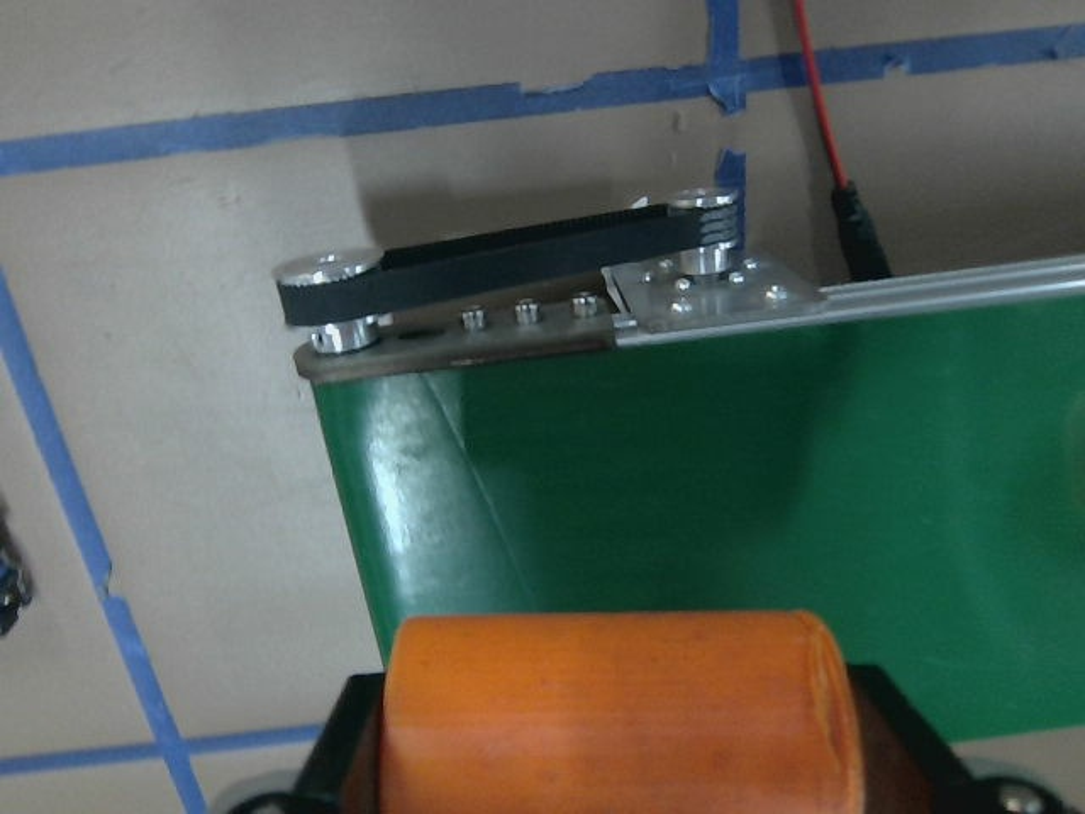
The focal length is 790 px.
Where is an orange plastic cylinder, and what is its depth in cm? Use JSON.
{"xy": [573, 713], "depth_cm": 13.1}
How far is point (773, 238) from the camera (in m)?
0.258
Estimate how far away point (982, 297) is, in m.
0.193
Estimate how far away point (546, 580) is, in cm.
21.9
